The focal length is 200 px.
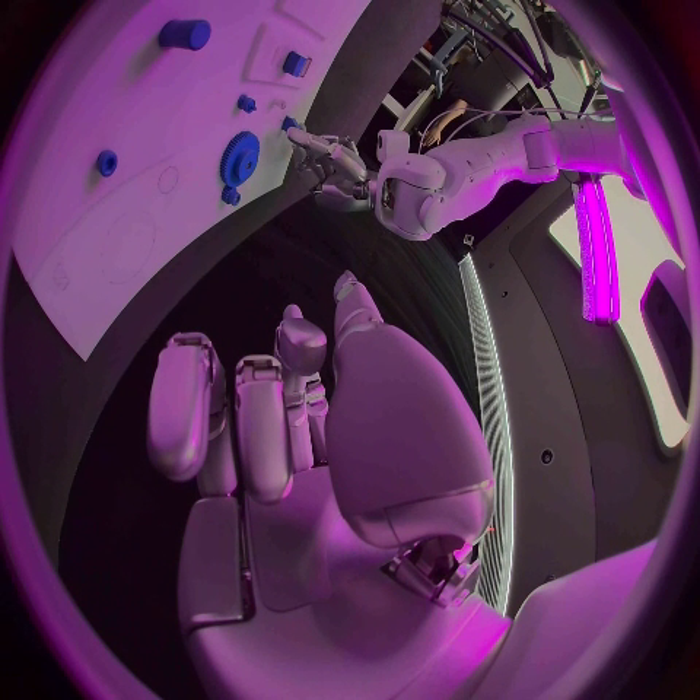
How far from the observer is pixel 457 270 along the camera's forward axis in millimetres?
2499

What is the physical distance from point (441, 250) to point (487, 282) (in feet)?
2.296

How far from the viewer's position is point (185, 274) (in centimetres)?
22.7

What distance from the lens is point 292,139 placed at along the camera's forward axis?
0.215 m

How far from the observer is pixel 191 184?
14.2 centimetres

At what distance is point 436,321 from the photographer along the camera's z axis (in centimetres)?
127.6

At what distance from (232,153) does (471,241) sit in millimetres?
3342

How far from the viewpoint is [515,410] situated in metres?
1.034

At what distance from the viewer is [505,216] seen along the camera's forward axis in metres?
2.120

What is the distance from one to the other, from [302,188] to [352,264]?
0.453 m

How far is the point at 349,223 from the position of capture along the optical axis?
101.5 centimetres

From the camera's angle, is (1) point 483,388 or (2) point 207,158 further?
(1) point 483,388

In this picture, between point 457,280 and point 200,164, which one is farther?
point 457,280

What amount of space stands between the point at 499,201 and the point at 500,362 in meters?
2.227

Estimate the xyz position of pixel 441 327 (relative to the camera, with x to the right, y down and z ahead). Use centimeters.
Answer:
(68.2, -12.5, 128.6)

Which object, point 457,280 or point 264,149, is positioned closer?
point 264,149

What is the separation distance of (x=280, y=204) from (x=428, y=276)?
4.676ft

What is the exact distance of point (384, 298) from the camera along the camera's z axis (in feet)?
3.134

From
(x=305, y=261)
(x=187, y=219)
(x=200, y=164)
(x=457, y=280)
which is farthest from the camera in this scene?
(x=457, y=280)

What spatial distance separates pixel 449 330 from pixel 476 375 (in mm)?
429

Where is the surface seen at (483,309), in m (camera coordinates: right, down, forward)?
(1.488, -0.339, 1.783)

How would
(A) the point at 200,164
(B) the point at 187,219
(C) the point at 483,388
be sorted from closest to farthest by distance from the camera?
(A) the point at 200,164, (B) the point at 187,219, (C) the point at 483,388

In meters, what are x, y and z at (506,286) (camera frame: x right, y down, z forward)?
(1.733, -0.538, 1.638)
